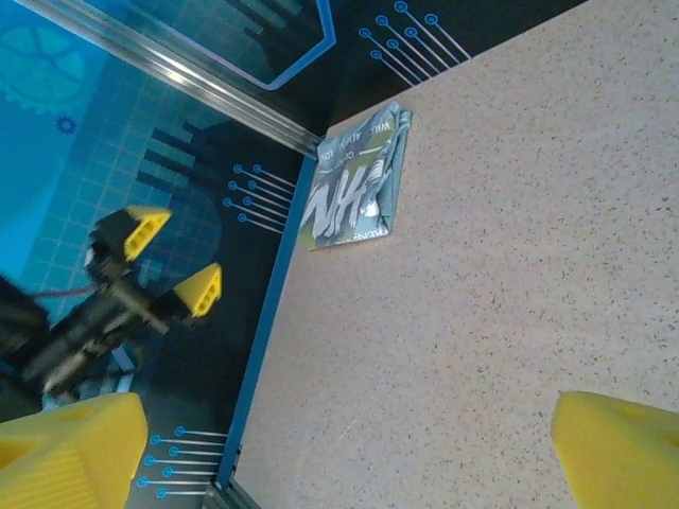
Measured in 3D, the distance from the surface at x=438, y=241 to the surface at x=91, y=228 is 23 inches.
The distance between the lens and the surface at x=91, y=228 is 28 inches.
As far as I can tell, the surface at x=115, y=25 is 28 inches from the camera.
The vector from the surface at x=589, y=416 to the surface at x=544, y=297 has a length of 13 inches.
Measured in 3D, the distance from the surface at x=42, y=163 to the surface at x=202, y=287 is 16 inches.
